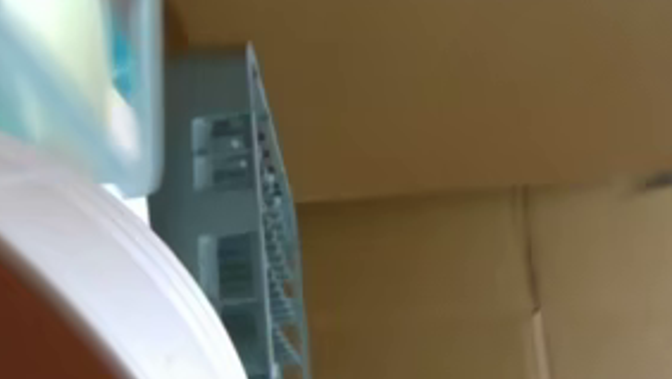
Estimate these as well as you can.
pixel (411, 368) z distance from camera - 1180 mm
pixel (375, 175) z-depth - 1135 mm
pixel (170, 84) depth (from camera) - 610 mm
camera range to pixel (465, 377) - 1176 mm
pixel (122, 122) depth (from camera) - 209 mm
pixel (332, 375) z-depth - 1174 mm
